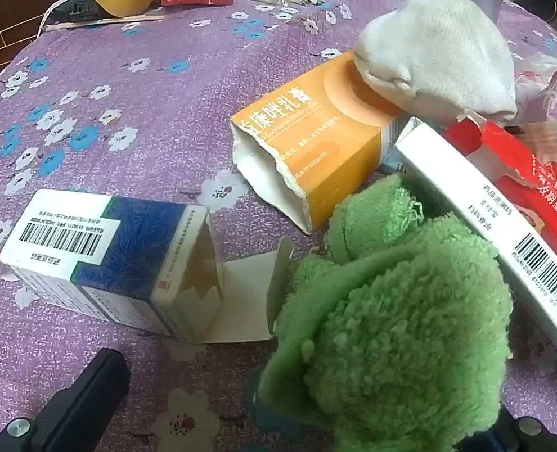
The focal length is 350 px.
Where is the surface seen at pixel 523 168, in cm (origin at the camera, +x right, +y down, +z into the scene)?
(7.8, -2.0, 8.9)

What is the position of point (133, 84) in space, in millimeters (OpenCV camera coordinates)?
(-107, -107, 226)

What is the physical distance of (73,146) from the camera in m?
0.182

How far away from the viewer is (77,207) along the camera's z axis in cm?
10.6

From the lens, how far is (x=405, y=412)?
2.28 inches

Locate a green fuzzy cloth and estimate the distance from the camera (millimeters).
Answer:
(390, 337), 62 millimeters

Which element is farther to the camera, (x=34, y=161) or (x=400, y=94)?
(x=34, y=161)

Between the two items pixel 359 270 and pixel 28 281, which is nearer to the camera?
pixel 359 270

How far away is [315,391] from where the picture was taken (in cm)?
6.8

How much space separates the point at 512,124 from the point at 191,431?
0.513 feet

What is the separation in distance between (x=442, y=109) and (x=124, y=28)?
14.08 inches

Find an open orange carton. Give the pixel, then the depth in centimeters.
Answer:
[317, 140], 13.2 centimeters

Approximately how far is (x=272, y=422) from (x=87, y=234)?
0.085m

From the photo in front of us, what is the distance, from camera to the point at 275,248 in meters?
0.138

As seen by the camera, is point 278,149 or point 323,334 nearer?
point 323,334

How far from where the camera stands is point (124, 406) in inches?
3.87

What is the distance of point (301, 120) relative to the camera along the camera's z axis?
13.6cm

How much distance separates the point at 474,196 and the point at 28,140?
25.8 centimetres

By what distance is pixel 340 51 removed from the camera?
260 millimetres

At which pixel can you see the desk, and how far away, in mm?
(143, 113), 200 mm

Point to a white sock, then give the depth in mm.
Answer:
(440, 56), 100 mm
